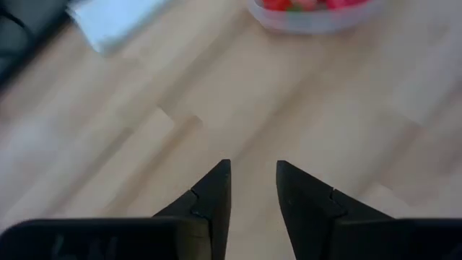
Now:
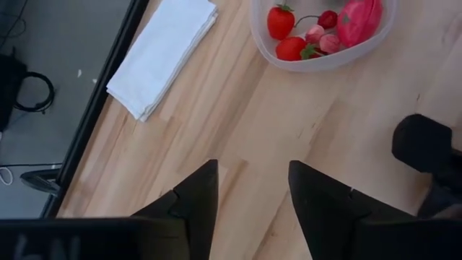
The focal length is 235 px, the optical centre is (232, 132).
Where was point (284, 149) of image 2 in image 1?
[243, 113]
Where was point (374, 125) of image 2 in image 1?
[344, 105]
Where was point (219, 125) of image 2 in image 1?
[180, 74]
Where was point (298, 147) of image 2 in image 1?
[259, 113]
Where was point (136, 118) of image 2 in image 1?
[92, 49]
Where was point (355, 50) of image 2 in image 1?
[341, 13]
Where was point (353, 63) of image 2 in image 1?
[336, 39]
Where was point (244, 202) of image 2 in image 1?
[183, 163]
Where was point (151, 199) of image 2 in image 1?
[80, 142]
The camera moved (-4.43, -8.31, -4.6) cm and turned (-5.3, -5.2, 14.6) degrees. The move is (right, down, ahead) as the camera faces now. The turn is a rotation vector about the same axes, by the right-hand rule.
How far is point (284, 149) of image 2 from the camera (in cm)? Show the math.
Match in image 1: (243, 113)
Lens distortion: small
With the camera's turn undone = (243, 113) rotated by (5.3, 5.2, -14.6) degrees = (257, 86)
Shift in y = 86 − 149 = -63 px
Pixels from centre = 86 − 132 = -46 px
Depth = (focal length × move down − pixels from centre × move ahead) / shift = (235 × (-8.31) − (-46) × (-4.6)) / (-63) = (-1952.85 − 211.6) / (-63) = -2164.45 / (-63) = 34.4 cm
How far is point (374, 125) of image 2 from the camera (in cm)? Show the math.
Match in image 1: (344, 105)
Lens distortion: small
With the camera's turn undone = (344, 105) rotated by (5.3, 5.2, -14.6) degrees = (360, 49)
Shift in y = 49 − 125 = -76 px
Pixels from centre = 49 − 132 = -83 px
Depth = (focal length × move down − pixels from centre × move ahead) / shift = (235 × (-8.31) − (-83) × (-4.6)) / (-76) = (-1952.85 − 381.8) / (-76) = -2334.65 / (-76) = 30.7 cm
